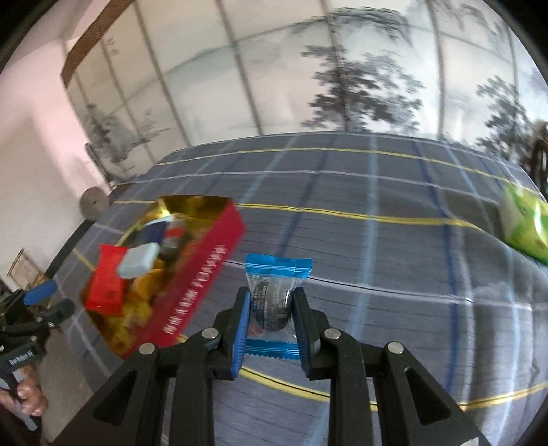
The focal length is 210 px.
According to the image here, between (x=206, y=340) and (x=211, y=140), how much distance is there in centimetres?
131.8

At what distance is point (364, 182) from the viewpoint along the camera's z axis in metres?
0.310

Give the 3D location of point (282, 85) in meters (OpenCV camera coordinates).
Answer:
(0.061, -0.723, 0.817)

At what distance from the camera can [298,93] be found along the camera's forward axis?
81.8 cm

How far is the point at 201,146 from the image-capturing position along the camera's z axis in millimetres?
681

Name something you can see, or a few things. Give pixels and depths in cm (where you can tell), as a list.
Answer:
- candy [274,298]: 11.2 cm
- tissue pack [524,223]
- tin [202,270]: 22.4 cm

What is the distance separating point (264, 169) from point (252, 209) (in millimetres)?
129

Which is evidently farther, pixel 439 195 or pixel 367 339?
pixel 439 195

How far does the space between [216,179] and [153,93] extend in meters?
1.145

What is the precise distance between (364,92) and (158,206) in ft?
3.008

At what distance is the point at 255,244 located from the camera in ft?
0.884

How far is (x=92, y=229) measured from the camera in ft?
1.575

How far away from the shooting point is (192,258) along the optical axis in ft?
0.684

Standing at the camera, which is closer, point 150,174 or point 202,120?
point 150,174

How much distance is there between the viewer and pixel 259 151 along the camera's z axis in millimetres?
499

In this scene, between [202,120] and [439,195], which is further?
[202,120]

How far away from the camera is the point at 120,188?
193.3 cm

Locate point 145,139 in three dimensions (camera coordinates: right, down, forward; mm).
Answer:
(-960, -752, 1292)
